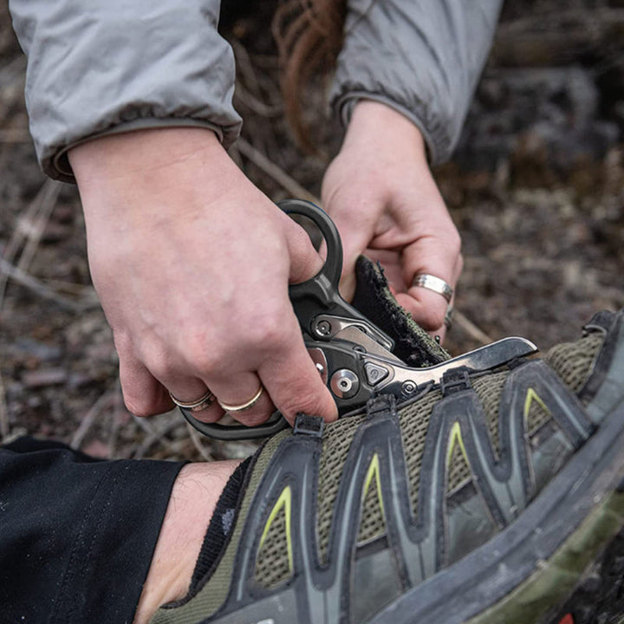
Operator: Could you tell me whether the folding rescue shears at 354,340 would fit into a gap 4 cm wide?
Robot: no
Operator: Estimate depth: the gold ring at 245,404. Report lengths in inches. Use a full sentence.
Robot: The gold ring at 245,404 appears at a camera distance of 17.2 in.
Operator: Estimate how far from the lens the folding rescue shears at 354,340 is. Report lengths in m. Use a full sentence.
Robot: The z-distance from the camera to the folding rescue shears at 354,340 is 0.486 m.
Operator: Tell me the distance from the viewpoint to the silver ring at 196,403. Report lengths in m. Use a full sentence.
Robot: Seen from the camera, the silver ring at 196,403 lies at a depth of 0.449 m.
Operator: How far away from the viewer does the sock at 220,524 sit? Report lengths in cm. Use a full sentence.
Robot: Along the camera's viewing axis, the sock at 220,524 is 45.4 cm out.
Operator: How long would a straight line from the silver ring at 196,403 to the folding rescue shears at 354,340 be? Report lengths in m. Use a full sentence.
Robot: The Euclidean distance from the silver ring at 196,403 to the folding rescue shears at 354,340 measures 0.085 m.
